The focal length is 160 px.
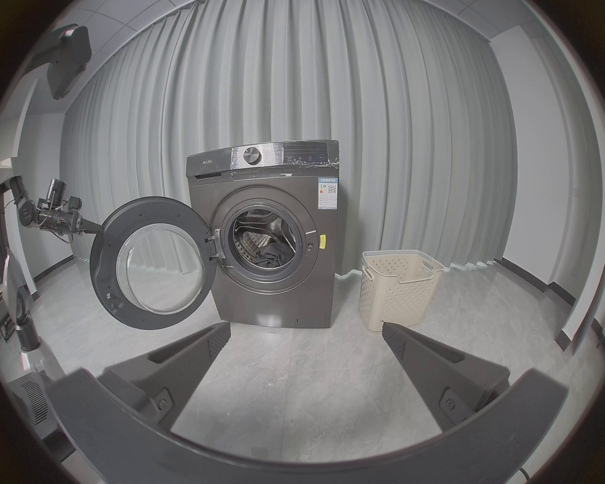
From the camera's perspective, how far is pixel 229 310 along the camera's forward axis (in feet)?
2.512

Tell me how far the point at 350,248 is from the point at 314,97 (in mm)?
1061

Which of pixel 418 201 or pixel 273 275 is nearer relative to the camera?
pixel 273 275

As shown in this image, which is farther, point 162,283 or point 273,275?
point 162,283

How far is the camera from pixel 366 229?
3.799ft

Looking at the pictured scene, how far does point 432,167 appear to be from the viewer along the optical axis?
3.152 feet

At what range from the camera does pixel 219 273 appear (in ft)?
2.267

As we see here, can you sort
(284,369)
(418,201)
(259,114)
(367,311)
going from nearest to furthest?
(284,369), (367,311), (259,114), (418,201)

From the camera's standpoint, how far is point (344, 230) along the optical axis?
44.16 inches

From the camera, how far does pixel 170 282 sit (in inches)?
45.04

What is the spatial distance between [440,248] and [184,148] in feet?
7.318

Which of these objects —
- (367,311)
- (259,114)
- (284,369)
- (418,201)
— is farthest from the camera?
(418,201)

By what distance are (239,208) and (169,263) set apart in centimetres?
125.7

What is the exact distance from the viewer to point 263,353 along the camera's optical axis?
2.110 feet

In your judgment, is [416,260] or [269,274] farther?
[416,260]

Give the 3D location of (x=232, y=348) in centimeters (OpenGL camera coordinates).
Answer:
(-33.3, -50.5, -65.1)

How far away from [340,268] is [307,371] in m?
0.783

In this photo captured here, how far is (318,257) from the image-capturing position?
631 mm

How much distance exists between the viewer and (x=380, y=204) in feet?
3.550

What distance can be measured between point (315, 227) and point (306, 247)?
0.088m

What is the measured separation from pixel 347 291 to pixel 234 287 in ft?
2.397

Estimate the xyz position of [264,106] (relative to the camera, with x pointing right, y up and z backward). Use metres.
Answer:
(-0.255, 0.906, -0.883)

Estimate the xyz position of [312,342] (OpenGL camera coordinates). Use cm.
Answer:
(4.7, -47.9, -70.5)
